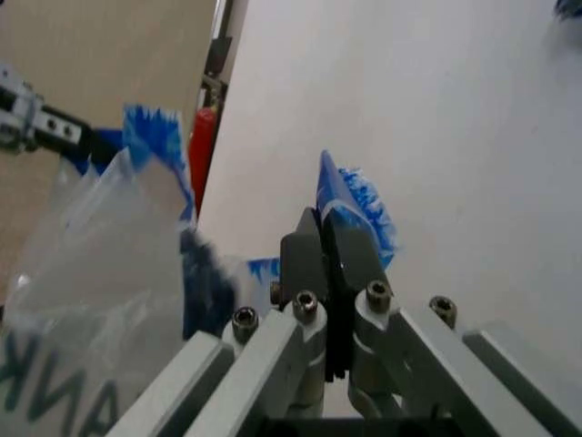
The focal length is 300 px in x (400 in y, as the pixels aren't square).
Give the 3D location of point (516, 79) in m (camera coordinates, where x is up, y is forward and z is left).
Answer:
(0.118, 0.335, -0.260)

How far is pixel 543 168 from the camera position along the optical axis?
0.306 meters

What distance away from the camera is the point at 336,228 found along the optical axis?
0.119 meters

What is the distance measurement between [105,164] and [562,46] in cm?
45.4

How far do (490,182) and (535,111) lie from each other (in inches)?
2.68

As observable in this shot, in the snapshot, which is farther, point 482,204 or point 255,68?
point 255,68

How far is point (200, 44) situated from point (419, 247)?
192.3 centimetres

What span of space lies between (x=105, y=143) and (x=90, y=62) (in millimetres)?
1920

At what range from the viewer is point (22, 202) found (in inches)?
41.52

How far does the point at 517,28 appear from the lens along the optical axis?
34.0cm

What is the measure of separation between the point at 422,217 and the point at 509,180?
3.98 inches

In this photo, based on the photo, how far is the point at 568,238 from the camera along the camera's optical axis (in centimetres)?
28.4

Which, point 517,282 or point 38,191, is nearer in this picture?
point 517,282

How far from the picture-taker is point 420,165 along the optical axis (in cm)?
40.8

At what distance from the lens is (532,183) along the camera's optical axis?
31.1cm

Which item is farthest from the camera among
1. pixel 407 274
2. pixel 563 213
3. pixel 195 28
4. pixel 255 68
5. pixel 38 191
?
pixel 195 28

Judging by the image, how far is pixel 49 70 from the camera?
1682 millimetres

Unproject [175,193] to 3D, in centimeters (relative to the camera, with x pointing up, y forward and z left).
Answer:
(1.6, 25.5, 9.7)

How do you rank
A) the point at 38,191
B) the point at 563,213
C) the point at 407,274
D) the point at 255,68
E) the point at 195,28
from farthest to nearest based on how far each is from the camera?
1. the point at 195,28
2. the point at 38,191
3. the point at 255,68
4. the point at 407,274
5. the point at 563,213

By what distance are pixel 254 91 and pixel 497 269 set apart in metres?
0.634

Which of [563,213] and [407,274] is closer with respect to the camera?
[563,213]

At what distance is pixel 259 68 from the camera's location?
0.780 m

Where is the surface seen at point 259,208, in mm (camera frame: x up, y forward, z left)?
(19, 693, 66)
